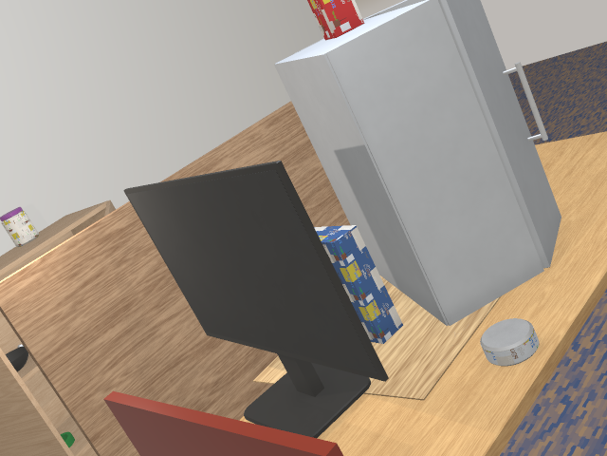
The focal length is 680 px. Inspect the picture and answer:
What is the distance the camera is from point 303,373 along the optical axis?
3.852ft

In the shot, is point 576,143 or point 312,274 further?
point 576,143

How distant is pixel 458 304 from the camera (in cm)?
121.4

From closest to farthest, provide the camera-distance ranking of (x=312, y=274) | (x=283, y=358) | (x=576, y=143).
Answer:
(x=312, y=274) < (x=283, y=358) < (x=576, y=143)

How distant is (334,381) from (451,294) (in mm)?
261

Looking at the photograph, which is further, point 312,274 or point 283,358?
point 283,358

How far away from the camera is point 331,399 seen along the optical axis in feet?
3.794

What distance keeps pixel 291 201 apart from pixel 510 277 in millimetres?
543

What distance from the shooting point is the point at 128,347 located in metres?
1.490

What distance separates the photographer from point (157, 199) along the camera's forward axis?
1207 mm

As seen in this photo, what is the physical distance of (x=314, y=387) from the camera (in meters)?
1.187

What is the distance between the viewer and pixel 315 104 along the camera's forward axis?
1.299 meters

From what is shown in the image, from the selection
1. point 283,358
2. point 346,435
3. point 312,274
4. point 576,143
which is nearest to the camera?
point 312,274

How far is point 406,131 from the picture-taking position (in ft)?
3.699

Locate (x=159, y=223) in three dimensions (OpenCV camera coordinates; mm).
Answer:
(-269, -8, 1264)

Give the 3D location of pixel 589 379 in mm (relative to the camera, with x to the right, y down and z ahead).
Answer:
(801, 424, 1890)

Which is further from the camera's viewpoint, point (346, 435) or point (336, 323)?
point (346, 435)

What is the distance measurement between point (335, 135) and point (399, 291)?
378 millimetres

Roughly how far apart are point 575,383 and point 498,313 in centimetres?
87.8

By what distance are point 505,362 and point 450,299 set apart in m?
0.197

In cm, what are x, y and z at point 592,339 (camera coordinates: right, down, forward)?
(87.4, 33.7, 204.3)

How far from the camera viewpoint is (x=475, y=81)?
113.8 cm

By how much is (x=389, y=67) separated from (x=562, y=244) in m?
0.509
